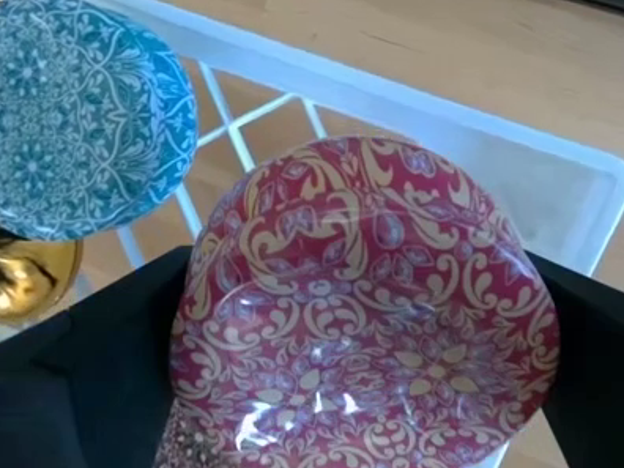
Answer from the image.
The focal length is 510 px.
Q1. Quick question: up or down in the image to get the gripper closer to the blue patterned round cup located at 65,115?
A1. Up.

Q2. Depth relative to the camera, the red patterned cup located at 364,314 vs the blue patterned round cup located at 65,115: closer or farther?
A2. Closer.

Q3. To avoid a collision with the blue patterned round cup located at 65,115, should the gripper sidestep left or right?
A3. Right.

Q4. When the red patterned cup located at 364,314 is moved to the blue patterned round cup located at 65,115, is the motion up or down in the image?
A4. Up.

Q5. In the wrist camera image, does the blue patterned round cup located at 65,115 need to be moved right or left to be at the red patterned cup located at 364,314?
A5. Right.

